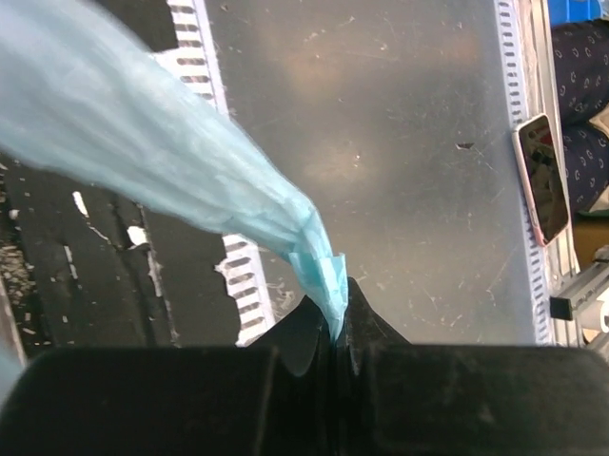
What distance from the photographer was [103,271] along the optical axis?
0.242 m

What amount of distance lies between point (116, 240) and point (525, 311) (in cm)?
45.7

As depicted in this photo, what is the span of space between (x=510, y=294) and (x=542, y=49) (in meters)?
0.317

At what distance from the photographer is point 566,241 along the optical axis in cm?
53.7

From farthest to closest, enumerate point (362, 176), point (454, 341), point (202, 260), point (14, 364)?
point (454, 341), point (362, 176), point (202, 260), point (14, 364)

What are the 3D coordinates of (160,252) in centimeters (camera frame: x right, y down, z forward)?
(-8.7, 1.5, 25.7)

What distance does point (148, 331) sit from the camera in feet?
0.835

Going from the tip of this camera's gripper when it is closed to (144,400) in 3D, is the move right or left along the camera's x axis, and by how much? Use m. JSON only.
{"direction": "left", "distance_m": 0.022}

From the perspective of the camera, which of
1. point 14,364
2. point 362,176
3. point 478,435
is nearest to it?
point 478,435

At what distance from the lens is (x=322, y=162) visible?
1.049 feet

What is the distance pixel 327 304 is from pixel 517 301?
0.450 metres

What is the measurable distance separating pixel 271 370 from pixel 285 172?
0.886 feet

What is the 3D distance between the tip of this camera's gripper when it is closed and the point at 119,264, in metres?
0.151

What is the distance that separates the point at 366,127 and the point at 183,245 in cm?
17.8

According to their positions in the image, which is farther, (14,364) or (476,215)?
(476,215)

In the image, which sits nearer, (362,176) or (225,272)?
(225,272)

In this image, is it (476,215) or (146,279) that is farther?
(476,215)

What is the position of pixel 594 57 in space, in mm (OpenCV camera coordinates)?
(466, -275, 617)

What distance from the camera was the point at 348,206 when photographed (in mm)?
334

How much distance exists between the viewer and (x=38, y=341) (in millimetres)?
227

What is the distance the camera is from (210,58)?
0.272 metres

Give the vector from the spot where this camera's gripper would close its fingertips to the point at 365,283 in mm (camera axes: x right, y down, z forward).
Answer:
(42, 28, 196)

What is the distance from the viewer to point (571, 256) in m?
0.546

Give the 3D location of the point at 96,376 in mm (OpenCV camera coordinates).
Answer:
(-16, 12, 34)

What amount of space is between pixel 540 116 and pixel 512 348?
1.775ft

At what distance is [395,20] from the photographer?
35.9 cm

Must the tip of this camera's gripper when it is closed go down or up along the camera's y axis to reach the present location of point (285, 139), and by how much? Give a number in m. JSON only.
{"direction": "up", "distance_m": 0.084}
